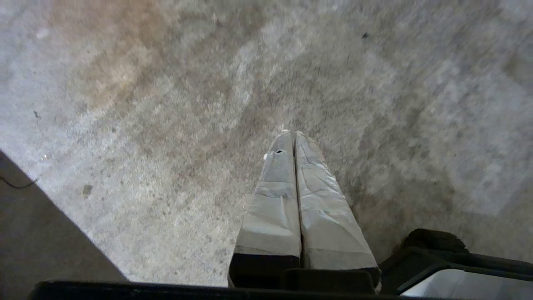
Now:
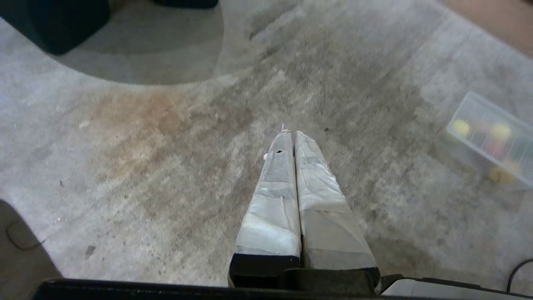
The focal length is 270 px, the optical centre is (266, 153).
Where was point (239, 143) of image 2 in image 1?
[246, 57]
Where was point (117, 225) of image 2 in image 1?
[110, 163]
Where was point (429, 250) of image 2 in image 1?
[471, 194]
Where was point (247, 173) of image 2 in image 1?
[257, 98]
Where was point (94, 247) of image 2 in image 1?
[90, 187]
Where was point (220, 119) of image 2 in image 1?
[219, 22]
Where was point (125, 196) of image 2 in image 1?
[113, 130]
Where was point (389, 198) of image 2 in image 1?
[435, 132]
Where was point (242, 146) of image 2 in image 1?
[249, 62]
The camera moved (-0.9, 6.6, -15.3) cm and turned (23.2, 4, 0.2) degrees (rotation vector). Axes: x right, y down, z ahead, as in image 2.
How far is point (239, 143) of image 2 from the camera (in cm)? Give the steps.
Same point in image 1: (246, 57)
Lens distortion: small
With the camera's turn undone = (246, 57) rotated by (-23.2, -4, -0.2) degrees = (228, 170)
Shift in y = 170 - 143 = 27 px
Pixels from centre = 170 - 153 = 17 px
Depth = (focal length × move down - pixels from centre × move ahead) / shift = (270 × 6.6 - 17 × (-15.3)) / 27 = (1782 - (-260.1)) / 27 = 2042.1 / 27 = 75.6 cm
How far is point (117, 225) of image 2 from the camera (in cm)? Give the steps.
Same point in image 1: (110, 163)
Lens distortion: small
With the camera's turn undone = (110, 163) rotated by (-23.2, -4, -0.2) degrees = (65, 285)
Shift in y = 285 - 225 = 60 px
Pixels from centre = 285 - 153 = 132 px
Depth = (focal length × move down - pixels from centre × move ahead) / shift = (270 × 6.6 - 132 × (-15.3)) / 60 = (1782 - (-2019.6)) / 60 = 3801.6 / 60 = 63.4 cm
